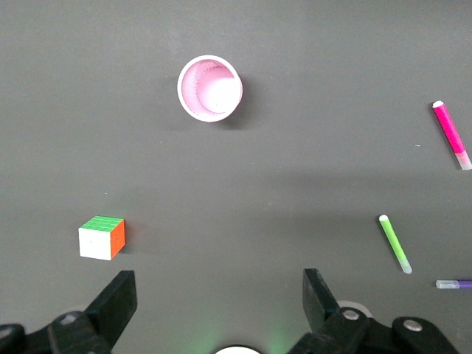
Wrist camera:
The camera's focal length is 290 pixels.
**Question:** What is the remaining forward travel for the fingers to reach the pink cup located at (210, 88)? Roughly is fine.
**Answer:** 35 cm

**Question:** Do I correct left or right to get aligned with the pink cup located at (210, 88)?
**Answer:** left

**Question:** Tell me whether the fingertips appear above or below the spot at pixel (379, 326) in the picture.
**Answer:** above

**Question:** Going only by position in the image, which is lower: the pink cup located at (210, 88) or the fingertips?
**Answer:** the fingertips

